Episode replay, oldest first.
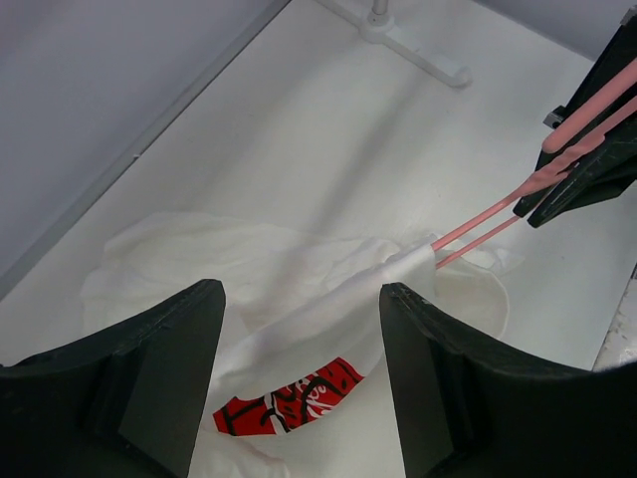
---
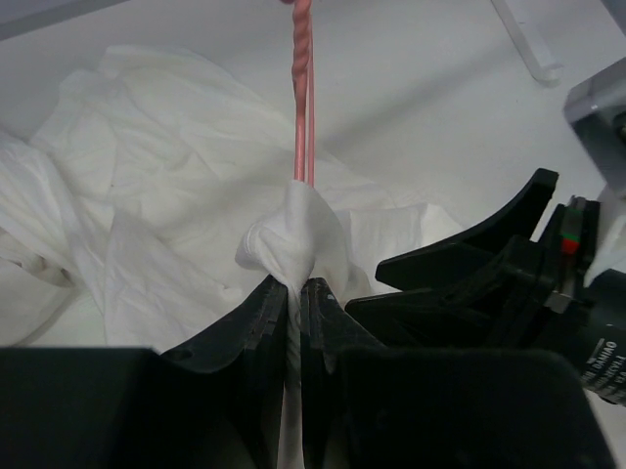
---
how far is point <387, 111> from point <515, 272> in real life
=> about 42 centimeters
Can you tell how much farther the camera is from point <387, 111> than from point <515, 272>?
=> about 37 centimeters
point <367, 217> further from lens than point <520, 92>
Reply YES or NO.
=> NO
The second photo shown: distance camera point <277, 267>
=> about 13 centimeters
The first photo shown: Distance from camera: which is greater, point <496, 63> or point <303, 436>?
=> point <496, 63>
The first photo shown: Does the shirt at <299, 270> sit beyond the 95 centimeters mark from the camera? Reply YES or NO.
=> NO
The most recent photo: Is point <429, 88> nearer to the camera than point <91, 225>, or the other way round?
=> point <91, 225>
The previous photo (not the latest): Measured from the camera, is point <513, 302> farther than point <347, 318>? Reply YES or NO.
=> YES
